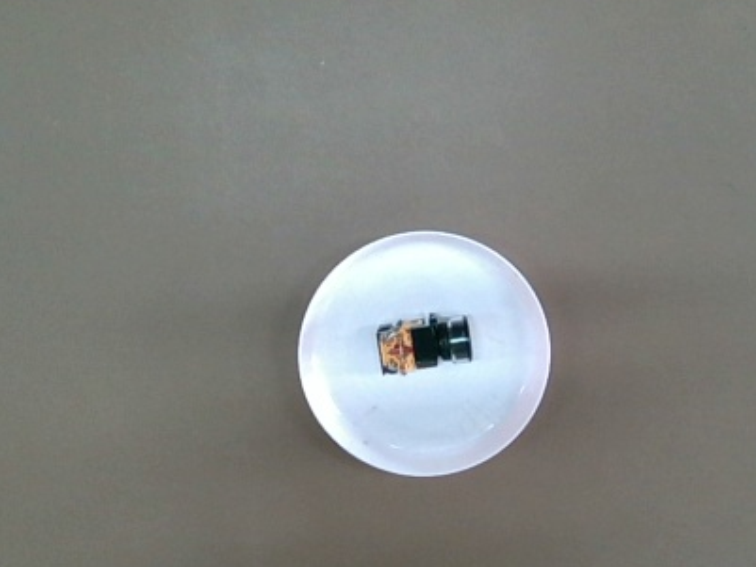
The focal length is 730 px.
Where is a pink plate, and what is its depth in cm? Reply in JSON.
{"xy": [378, 417], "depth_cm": 55.8}
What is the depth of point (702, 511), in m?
0.584
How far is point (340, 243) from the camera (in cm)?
53.3
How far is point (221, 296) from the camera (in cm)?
53.8
